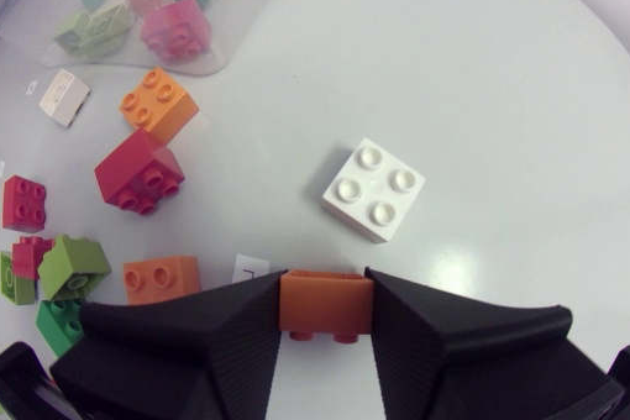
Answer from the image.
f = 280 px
For the white four-stud brick near column 374, row 189, the width is 3.1 cm.
Of the pair the orange duplo brick near column 326, row 305 and the white four-stud brick near column 374, row 189, the one farther out is the white four-stud brick.
